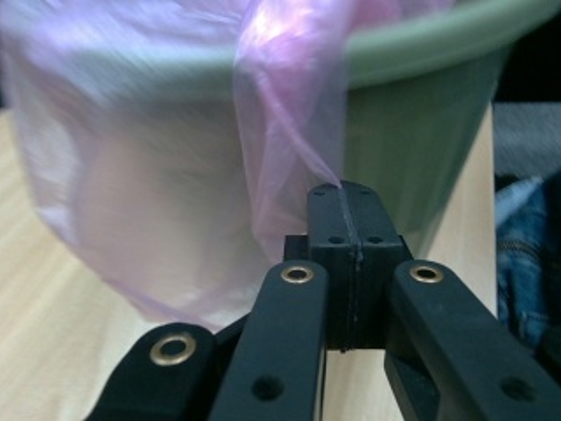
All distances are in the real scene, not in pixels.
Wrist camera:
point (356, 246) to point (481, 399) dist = 0.04 m
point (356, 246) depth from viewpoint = 0.08 m
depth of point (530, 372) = 0.05 m
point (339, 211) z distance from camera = 0.10 m
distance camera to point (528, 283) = 0.27 m
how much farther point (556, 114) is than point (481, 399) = 1.28 m
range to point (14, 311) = 0.30 m
